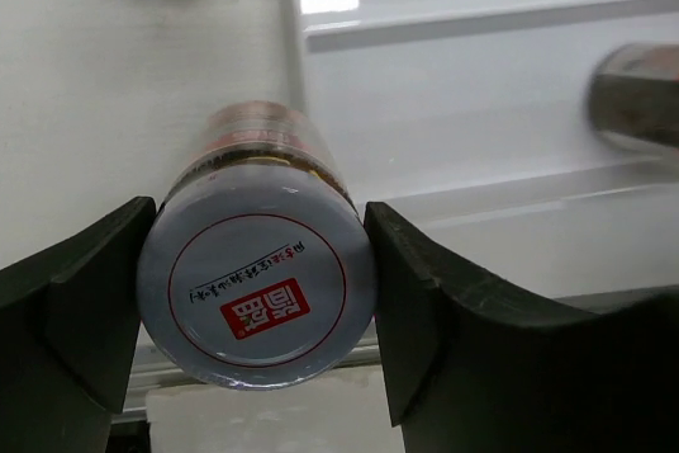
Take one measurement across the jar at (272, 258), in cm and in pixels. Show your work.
Real size ≈ 5.9 cm
Opposite edges: (165, 200), (372, 312)
Apparent size = sqrt((372 - 165)^2 + (312 - 200)^2) = 235 px
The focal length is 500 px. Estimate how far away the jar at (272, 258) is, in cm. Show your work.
Distance from the camera = focal length * real size / apparent size = 500 * 5.9 / 235 = 12.6 cm
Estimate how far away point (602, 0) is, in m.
0.278
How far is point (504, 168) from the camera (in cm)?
29.7
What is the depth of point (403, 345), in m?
0.102
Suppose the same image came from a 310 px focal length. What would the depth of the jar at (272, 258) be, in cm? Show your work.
Distance from the camera = focal length * real size / apparent size = 310 * 5.9 / 235 = 7.8 cm
